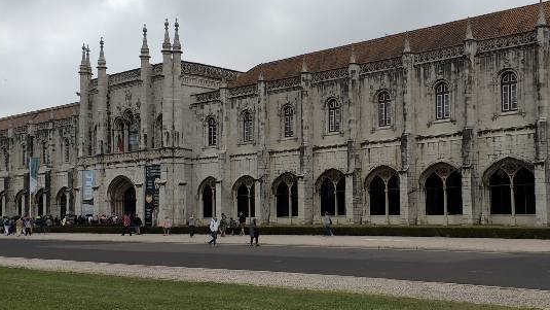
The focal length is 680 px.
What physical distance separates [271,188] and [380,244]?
21655mm

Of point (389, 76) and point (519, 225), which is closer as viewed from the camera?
point (519, 225)

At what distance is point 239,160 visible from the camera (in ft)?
174

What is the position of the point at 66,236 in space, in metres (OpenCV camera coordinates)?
(-14.67, 5.77, 49.77)

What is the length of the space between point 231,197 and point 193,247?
21074 millimetres

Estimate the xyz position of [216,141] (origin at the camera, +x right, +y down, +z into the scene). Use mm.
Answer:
(-4686, -1067, 55993)

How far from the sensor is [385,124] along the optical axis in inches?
1743

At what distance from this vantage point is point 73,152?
69.3m

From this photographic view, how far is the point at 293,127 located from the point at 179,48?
13340mm

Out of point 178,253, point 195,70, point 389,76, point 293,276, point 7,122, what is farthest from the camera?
point 7,122

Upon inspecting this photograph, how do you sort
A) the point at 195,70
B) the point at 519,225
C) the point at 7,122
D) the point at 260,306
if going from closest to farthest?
the point at 260,306
the point at 519,225
the point at 195,70
the point at 7,122

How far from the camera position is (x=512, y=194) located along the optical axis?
37454 millimetres

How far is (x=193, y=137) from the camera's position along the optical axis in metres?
57.2

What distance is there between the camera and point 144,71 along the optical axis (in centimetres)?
5914

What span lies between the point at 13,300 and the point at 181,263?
9.68 metres

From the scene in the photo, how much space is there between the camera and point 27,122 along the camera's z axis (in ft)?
256

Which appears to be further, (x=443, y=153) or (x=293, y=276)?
(x=443, y=153)

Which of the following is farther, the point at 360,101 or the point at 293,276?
the point at 360,101

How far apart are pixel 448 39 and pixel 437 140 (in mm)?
7333

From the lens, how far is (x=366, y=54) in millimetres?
49199

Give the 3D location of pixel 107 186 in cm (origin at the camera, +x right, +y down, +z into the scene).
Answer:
(-1452, 280, 6115)

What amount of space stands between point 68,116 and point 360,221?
127 ft

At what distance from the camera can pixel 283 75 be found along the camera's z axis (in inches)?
2140
